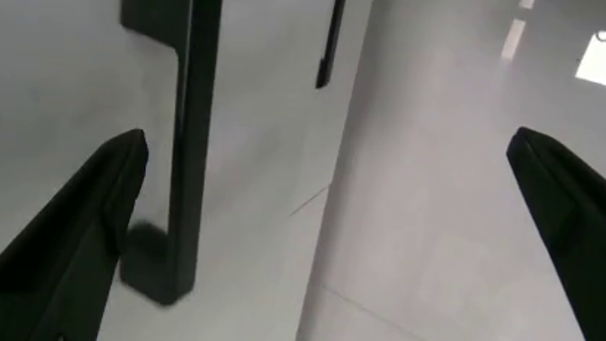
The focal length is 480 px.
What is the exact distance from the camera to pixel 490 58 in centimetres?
45.9

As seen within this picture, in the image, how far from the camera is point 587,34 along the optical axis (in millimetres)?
419

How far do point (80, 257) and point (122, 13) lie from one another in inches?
4.98

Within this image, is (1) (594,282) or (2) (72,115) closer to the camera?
(1) (594,282)

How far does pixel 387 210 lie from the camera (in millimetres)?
564

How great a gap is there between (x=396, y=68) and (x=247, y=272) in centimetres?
26.2

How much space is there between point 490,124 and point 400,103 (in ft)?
0.30

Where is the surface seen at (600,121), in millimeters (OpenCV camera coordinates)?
(273, -45, 440)

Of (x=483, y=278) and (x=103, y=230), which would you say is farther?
(x=483, y=278)

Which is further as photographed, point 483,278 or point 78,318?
point 483,278

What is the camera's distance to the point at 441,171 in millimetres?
518

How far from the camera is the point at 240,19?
0.812ft

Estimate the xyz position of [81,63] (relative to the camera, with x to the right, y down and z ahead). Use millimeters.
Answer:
(-83, -40, 178)

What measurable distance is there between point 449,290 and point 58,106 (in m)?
0.51

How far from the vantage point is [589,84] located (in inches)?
17.04

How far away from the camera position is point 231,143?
28.5 centimetres

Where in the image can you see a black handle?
(193,127)

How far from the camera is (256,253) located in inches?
14.53
